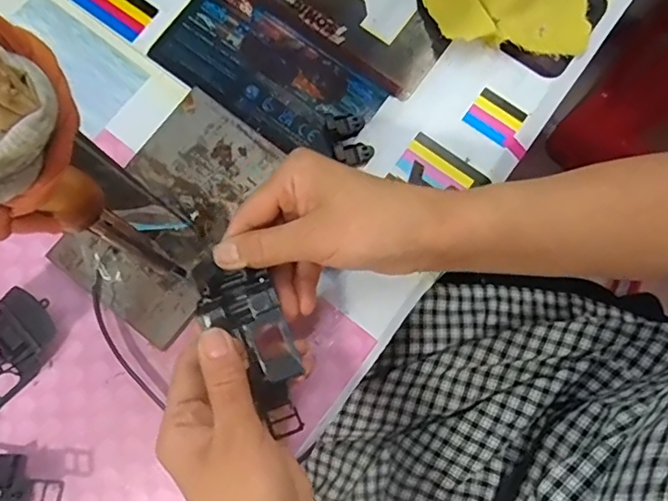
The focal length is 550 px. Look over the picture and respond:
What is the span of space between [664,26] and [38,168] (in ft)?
4.422

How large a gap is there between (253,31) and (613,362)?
1.214ft

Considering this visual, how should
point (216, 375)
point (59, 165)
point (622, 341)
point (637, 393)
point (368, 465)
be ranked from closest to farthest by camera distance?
point (59, 165)
point (216, 375)
point (637, 393)
point (622, 341)
point (368, 465)

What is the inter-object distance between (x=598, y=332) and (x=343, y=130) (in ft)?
0.845

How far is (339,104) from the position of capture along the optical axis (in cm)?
38.3

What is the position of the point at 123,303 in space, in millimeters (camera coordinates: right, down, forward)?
(-134, 34, 348)

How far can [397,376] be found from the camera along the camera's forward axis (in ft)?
1.487

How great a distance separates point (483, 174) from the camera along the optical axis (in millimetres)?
377

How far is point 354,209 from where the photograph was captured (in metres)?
0.284

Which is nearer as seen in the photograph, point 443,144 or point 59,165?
point 59,165

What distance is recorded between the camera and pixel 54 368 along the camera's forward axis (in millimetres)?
350

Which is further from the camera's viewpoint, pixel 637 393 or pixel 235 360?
pixel 637 393

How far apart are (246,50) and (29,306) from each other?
0.728 feet

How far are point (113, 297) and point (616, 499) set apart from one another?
11.96 inches

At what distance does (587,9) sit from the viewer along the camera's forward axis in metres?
0.394

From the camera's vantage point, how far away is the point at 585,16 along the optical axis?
0.393m

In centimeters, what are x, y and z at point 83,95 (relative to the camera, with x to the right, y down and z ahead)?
(-17.4, -10.8, 38.1)

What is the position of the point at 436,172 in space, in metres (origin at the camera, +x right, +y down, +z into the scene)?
(0.071, -0.054, 0.377)

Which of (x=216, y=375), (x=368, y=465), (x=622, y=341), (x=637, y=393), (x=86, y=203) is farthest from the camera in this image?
(x=368, y=465)

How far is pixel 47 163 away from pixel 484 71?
0.314 meters

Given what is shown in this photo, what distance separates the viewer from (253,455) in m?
0.264

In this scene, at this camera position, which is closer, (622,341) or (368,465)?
(622,341)

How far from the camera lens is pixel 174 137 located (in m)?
0.367
